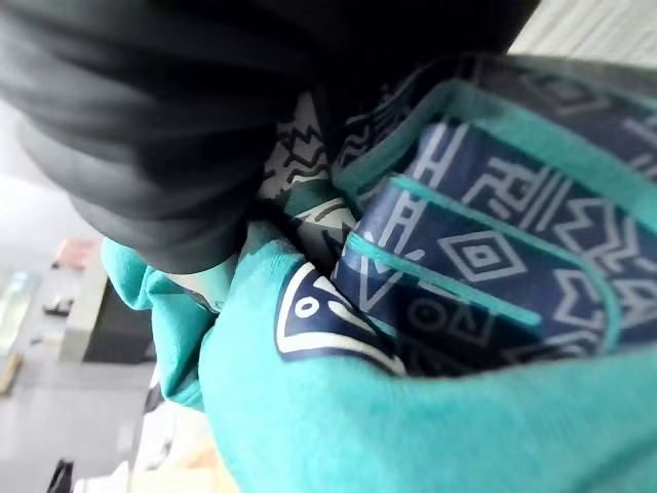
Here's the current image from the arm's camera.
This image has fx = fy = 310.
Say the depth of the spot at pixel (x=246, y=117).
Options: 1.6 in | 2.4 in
2.4 in
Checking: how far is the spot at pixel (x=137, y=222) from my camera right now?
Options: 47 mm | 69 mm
69 mm
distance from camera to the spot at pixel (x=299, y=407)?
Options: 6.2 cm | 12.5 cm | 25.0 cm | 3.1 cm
6.2 cm
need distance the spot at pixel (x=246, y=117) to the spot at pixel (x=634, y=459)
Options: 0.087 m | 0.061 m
0.087 m
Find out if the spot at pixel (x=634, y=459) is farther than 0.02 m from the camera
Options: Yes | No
Yes
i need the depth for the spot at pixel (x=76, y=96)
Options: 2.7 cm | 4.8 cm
4.8 cm
